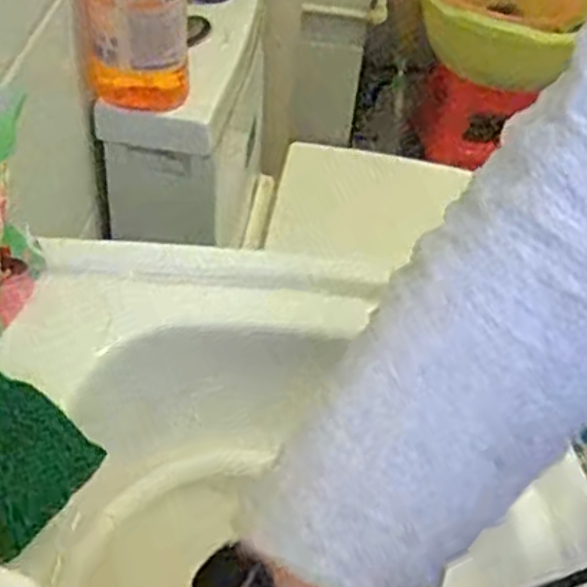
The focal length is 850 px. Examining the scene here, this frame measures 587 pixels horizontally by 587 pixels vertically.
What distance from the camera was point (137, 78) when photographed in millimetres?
894

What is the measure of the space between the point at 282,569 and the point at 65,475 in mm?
205

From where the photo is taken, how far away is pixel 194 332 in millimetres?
589

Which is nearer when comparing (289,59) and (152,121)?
(152,121)

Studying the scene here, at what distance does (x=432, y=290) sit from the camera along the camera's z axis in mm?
326

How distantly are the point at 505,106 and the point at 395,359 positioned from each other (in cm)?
184.9

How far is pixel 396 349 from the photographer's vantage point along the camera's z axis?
1.079 ft

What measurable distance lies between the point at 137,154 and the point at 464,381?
0.75 meters

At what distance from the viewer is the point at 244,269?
0.62 meters

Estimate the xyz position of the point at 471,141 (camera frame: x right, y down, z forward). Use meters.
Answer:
(0.415, -0.358, 2.013)

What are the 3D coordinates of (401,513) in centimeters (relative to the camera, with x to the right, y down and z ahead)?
(3.9, 8.1, 33.1)

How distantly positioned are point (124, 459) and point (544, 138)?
1.257 feet

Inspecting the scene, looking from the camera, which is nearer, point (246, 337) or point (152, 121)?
point (246, 337)

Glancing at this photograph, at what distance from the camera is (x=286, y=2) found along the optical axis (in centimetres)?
177.1

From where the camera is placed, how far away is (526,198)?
0.31 m

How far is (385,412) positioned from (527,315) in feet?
0.21

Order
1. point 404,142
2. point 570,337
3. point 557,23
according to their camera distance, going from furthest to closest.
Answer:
point 404,142, point 557,23, point 570,337

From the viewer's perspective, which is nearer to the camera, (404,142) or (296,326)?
(296,326)

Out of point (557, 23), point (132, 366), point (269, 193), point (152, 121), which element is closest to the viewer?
point (132, 366)

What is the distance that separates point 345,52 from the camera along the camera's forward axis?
201.2 centimetres

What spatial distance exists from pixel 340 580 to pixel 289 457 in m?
0.05

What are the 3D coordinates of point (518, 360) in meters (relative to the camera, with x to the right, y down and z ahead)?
(0.082, 0.024, 0.325)

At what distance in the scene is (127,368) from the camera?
57.5cm
